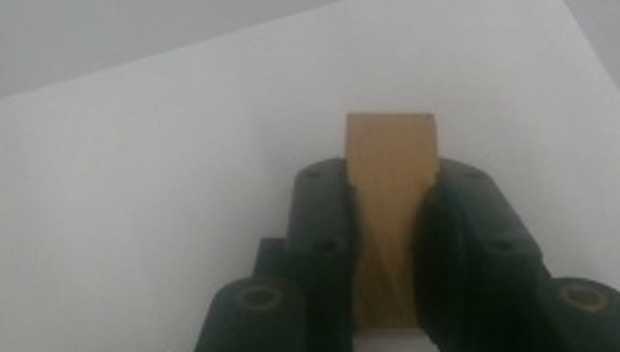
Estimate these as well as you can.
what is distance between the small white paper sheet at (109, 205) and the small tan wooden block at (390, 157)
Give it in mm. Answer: 55 millimetres
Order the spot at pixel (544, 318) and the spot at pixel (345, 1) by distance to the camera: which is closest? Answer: the spot at pixel (544, 318)
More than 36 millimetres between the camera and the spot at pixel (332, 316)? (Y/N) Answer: Y
